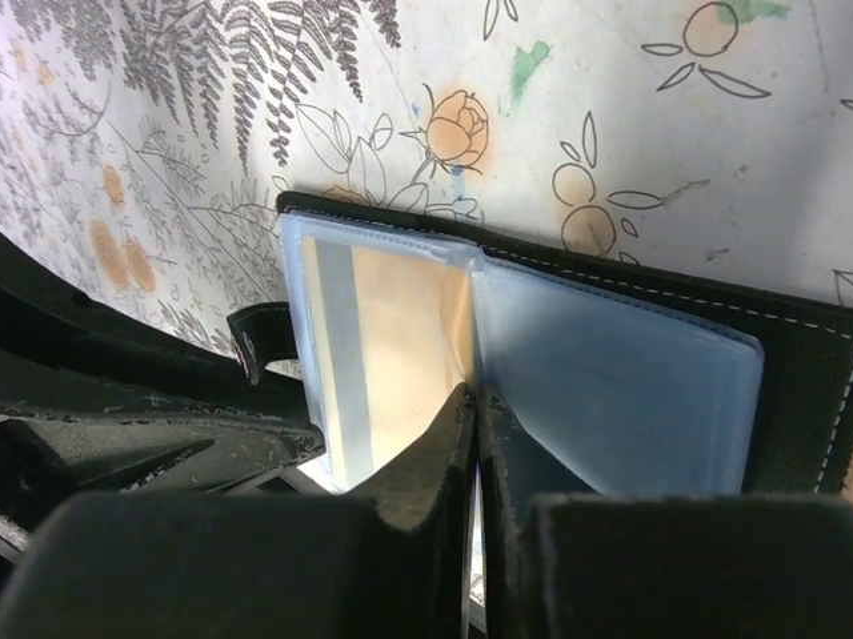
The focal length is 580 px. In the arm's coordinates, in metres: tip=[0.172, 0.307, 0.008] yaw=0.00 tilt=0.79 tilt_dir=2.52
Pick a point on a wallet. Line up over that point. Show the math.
Wallet: pixel (685, 382)
Going straight down, the gripper lands at: (492, 387)
Offset right in the image ≈ 0.052 m
Offset up in the image ≈ 0.025 m
Image right, in the arm's axes = (cos(yaw), sin(yaw)) = (cos(0.00), sin(0.00)) = (1.000, 0.000)
Image up, in the arm's axes = (-sin(yaw), cos(yaw)) = (0.000, 1.000)
Move = offset right × image right + offset up × image up = 0.052 × (1.000, 0.000) + 0.025 × (0.000, 1.000) = (0.052, 0.025) m
Goal = tip + move = (0.172, 0.307) + (0.052, 0.025) = (0.224, 0.332) m
Length of the move = √(0.052² + 0.025²) = 0.058 m
Lined up to begin with (within 0.02 m)? 0.058 ≥ 0.02, so no
